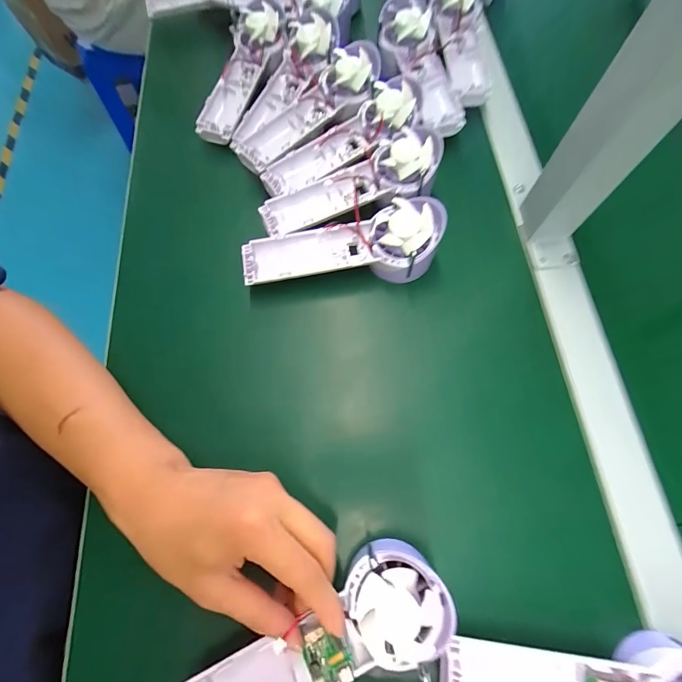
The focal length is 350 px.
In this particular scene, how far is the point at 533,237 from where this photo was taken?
12.95 inches

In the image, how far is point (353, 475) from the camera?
54.6 cm

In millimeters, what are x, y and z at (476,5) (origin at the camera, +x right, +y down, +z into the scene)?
(162, -401, 415)

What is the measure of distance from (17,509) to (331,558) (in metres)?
0.23

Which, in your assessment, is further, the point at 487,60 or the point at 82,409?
the point at 487,60

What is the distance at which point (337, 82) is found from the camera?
0.37 m

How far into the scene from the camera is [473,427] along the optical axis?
49.1 cm

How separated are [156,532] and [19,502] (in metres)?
0.13

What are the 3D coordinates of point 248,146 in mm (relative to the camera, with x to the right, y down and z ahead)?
(-90, -190, 340)

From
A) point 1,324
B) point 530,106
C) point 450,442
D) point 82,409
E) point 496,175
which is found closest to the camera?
point 82,409

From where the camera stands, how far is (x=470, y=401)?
18.84 inches

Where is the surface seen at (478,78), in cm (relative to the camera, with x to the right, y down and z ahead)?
(14.7, -28.0, 37.1)

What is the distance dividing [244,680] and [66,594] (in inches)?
6.30

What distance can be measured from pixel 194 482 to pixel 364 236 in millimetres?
240

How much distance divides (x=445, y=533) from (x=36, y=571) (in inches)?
18.10

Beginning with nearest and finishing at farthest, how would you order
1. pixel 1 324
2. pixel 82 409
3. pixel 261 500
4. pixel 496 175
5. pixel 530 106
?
pixel 261 500 < pixel 82 409 < pixel 1 324 < pixel 496 175 < pixel 530 106

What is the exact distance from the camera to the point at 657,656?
8.24 inches

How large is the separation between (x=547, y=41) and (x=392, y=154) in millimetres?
857

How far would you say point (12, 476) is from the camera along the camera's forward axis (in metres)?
0.24

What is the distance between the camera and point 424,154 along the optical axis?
319mm

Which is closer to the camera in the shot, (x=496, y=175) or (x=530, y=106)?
(x=496, y=175)

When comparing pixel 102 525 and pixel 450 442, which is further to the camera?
pixel 450 442

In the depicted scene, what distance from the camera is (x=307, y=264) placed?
0.34 meters
